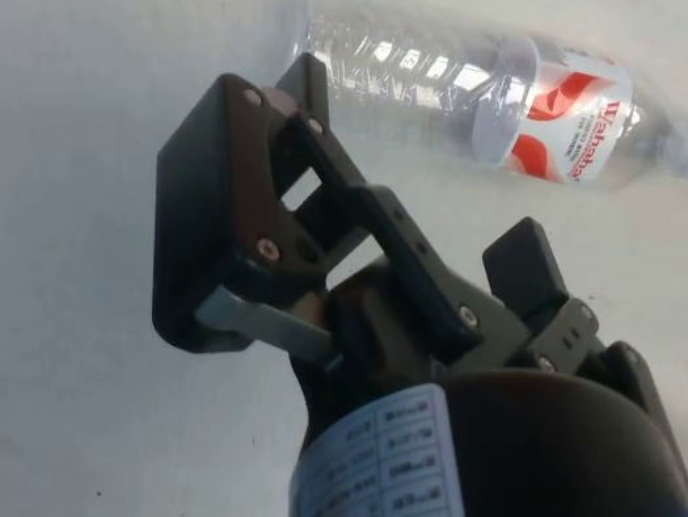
<question>what is distance of the bottle @ (510, 91) to the camera</question>
<answer>14.6 inches</answer>
<question>What's the distance to the point at (628, 252) from the camera position?</question>
<answer>19.6 inches</answer>
<question>Work out how far the point at (496, 159) is from the camera's viewpoint.</question>
<answer>15.4 inches</answer>
<question>What's the straight distance from the bottle @ (510, 91) over to the point at (464, 133)?</question>
<answer>2.5 inches</answer>
<question>i need the depth for the point at (434, 171)</question>
<answer>18.0 inches</answer>
<question>From this vantage point, how far off is the point at (617, 337)?</question>
<answer>21.1 inches</answer>
<question>What is the Euclidean distance between the point at (617, 337) and the point at (496, 159)?</question>
<answer>8.1 inches</answer>
